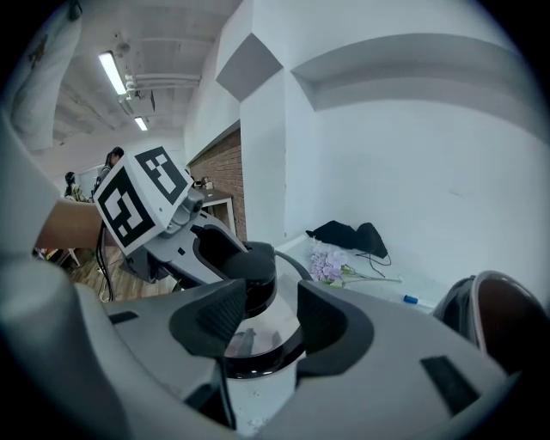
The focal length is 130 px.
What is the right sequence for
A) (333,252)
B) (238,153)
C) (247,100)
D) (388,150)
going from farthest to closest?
(238,153) > (247,100) > (388,150) > (333,252)

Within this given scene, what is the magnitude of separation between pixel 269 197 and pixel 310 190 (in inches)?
7.94

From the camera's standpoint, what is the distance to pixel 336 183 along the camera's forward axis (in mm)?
527

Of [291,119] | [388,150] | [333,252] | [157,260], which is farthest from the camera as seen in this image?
[291,119]

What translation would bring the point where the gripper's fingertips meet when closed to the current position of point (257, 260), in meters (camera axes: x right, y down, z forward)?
(-0.016, 0.006, 0.061)

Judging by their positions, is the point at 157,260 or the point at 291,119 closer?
the point at 157,260

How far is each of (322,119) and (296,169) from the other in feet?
0.896

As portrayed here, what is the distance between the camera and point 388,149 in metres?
0.339

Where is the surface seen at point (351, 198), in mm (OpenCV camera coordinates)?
(319, -75, 494)

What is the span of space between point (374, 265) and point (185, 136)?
14.874ft

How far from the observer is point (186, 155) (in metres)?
3.047

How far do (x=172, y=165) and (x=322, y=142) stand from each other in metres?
0.598

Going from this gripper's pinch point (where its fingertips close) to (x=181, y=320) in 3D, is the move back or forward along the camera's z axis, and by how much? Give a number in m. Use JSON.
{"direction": "back", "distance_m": 0.059}

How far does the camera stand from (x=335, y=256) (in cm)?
28.1

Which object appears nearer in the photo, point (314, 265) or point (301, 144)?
point (314, 265)

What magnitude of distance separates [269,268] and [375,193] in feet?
1.610

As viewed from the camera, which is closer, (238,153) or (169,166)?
(169,166)

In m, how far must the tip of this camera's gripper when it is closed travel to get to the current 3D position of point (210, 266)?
0.061

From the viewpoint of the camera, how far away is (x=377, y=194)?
1.342 ft

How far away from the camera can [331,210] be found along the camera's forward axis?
22.69 inches

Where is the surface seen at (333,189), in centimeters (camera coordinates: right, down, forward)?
(26.2, -12.3, 54.6)

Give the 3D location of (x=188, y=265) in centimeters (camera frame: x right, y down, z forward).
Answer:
(-8.0, 4.6, 10.4)

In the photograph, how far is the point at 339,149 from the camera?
476 millimetres

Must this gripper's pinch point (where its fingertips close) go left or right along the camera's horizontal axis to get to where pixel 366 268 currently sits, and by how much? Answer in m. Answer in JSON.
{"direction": "right", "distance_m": 0.300}

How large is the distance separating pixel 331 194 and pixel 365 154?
0.223m

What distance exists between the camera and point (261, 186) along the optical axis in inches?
25.14

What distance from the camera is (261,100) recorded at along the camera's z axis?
48.4 centimetres
